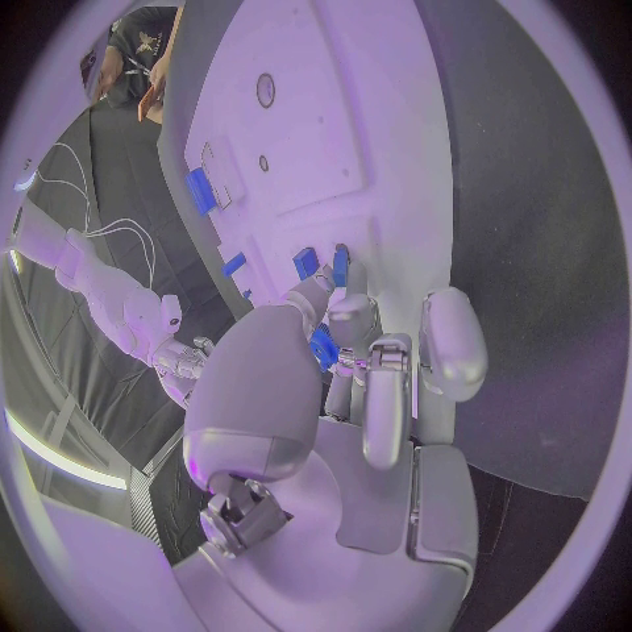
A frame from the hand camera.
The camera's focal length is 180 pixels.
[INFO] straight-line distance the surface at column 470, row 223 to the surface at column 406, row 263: 4.8 cm
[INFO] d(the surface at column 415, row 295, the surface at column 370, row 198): 6.3 cm
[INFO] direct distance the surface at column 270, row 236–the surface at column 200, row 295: 102.8 cm
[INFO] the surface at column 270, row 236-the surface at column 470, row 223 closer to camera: The surface at column 470, row 223
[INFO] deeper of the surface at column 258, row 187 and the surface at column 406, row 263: The surface at column 258, row 187
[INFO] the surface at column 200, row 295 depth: 96.9 cm
